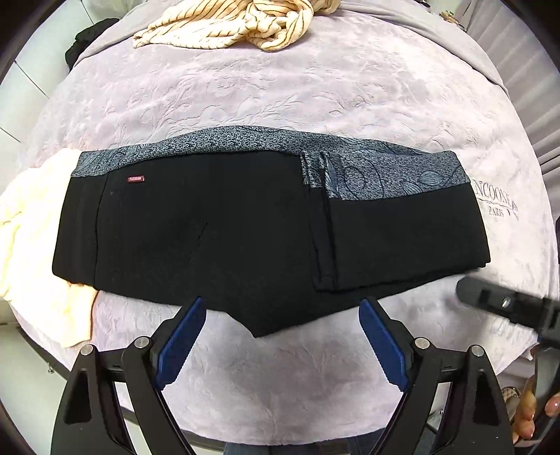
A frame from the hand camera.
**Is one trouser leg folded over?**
Yes, it is.

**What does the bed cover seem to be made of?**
It seems to be made of quilted fabric.

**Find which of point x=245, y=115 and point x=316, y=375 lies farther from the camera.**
Point x=245, y=115.

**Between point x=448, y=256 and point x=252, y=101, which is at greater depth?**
Point x=252, y=101.

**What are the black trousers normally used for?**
Wearing on the legs.

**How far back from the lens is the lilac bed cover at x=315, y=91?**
25 cm.

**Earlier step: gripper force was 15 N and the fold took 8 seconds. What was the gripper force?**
The gripper force was 15 N.

